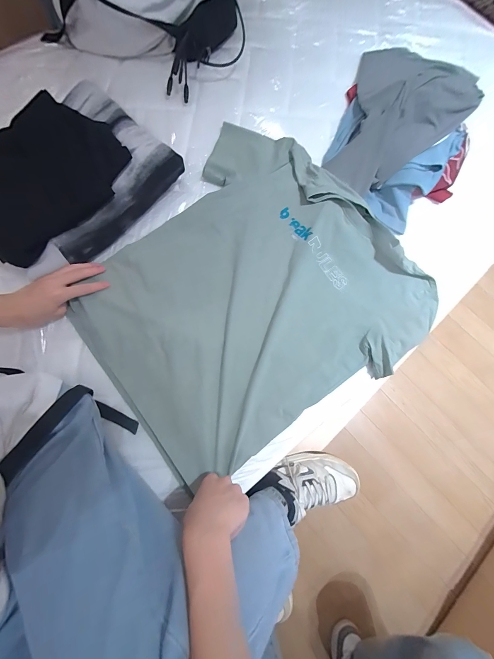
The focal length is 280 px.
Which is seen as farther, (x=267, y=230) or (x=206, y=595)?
(x=267, y=230)

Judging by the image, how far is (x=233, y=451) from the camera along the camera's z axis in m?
0.46

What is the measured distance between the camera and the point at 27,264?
0.48 meters

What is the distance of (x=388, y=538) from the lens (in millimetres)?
875

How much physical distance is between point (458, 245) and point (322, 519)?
0.95 meters

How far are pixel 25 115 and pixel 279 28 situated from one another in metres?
0.58

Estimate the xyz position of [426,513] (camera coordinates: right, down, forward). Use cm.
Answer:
(56.9, 58.2, 88.8)

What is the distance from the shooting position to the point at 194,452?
45.2 cm

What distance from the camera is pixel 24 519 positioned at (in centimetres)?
31.2

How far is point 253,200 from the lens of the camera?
1.763ft

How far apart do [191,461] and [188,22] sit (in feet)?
2.78

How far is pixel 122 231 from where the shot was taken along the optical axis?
0.52 metres

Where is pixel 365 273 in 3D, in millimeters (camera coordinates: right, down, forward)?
(227, -107, 524)

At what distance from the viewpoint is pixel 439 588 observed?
0.82 meters

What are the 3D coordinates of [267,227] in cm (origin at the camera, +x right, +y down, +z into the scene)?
(3.9, -19.9, 53.2)

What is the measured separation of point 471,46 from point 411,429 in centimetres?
104.6

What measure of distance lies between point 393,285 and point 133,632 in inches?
22.73

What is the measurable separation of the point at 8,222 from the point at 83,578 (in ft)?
1.70

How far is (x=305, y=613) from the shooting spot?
32.87 inches

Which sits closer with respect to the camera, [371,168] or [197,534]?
[197,534]

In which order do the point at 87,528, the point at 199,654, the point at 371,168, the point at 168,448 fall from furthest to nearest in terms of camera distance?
the point at 371,168
the point at 168,448
the point at 87,528
the point at 199,654

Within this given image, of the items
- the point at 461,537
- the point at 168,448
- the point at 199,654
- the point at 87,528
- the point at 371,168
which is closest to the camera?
the point at 199,654
